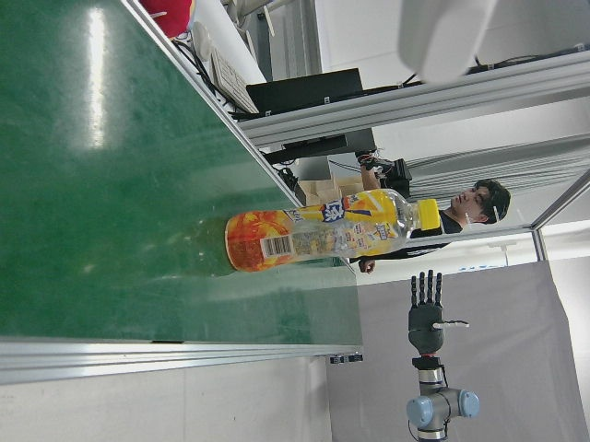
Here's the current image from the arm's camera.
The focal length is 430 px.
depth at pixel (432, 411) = 119.7 cm
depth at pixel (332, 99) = 77.9 cm
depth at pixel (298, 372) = 136.7 cm
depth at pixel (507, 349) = 161.2 cm
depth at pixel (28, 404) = 42.6 cm
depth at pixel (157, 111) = 34.9 cm
